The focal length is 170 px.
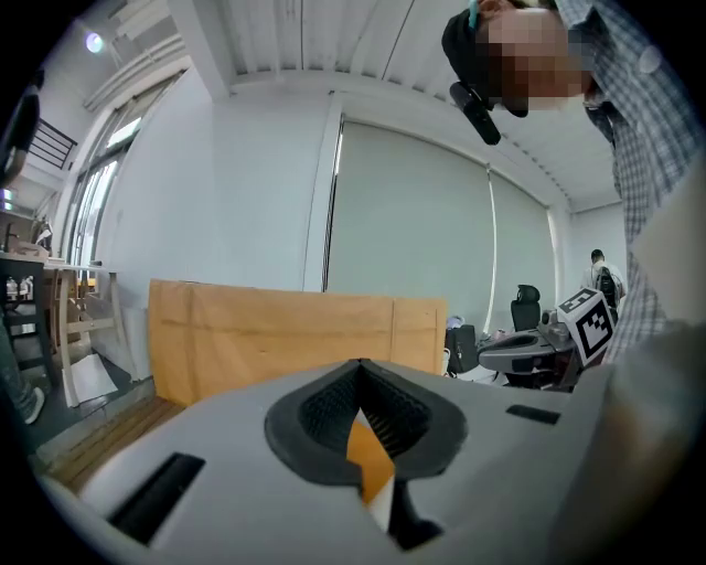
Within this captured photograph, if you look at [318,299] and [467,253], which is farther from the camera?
[467,253]

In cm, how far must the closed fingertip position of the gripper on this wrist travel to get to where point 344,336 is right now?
83.2

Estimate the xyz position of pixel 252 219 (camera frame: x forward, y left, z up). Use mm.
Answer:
(873, 619, 369)

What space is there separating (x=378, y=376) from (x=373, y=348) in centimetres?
92.0

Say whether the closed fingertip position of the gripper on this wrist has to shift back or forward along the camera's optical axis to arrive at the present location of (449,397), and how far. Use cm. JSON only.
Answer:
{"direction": "back", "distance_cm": 5.8}

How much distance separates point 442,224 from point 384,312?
955 millimetres

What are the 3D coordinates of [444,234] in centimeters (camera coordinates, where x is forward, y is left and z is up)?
(129.8, -76.0, 39.2)

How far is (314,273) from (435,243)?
39.04 inches

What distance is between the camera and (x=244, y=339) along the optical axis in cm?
78.6

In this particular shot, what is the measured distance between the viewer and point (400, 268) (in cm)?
120.9

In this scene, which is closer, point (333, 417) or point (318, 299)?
point (333, 417)

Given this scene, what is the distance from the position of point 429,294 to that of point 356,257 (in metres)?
0.661

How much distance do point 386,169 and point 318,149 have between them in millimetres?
568

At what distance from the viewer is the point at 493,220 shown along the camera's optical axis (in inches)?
56.80

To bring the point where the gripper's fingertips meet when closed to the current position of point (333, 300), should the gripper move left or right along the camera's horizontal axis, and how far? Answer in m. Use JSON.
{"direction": "left", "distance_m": 0.124}

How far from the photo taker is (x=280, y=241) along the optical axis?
903mm

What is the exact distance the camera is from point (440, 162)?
1306 millimetres

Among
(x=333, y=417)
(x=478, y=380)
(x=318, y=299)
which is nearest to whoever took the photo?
(x=333, y=417)

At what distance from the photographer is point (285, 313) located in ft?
2.749

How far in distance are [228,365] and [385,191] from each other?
1.580 metres

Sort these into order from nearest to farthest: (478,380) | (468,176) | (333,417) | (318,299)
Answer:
(333,417) → (318,299) → (478,380) → (468,176)

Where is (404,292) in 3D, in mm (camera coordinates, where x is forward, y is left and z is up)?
(1215, -369, -96)

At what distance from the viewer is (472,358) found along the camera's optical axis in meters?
1.154

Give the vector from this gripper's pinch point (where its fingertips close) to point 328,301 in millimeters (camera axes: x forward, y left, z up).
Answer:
(776, 153, -63)

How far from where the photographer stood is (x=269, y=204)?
89.1cm

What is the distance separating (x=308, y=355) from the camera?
0.855m
